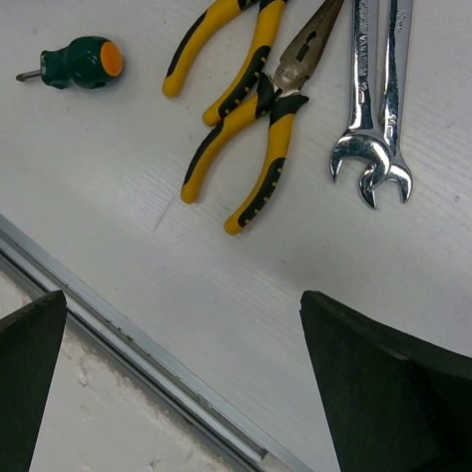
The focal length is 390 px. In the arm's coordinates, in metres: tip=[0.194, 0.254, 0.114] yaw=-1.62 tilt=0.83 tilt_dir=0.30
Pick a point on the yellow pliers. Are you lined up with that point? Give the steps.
Yellow pliers: at (278, 141)
Going straight down, the gripper lands at: (249, 260)
Offset right in the image ≈ 0.021 m
Offset up in the image ≈ 0.076 m
Image right, in the arm's axes = (cos(yaw), sin(yaw)) = (cos(-1.62), sin(-1.62)) = (-0.049, -0.999)
Image up, in the arm's axes = (-sin(yaw), cos(yaw)) = (0.999, -0.049)
Move = offset right × image right + offset up × image up = 0.021 × (-0.049, -0.999) + 0.076 × (0.999, -0.049) = (0.075, -0.025) m
Goal = tip + move = (0.194, 0.254) + (0.075, -0.025) = (0.269, 0.229) m
Length of the move = √(0.075² + (-0.025)²) = 0.079 m
Lined up (within 0.02 m)? 0.079 ≥ 0.02, so no
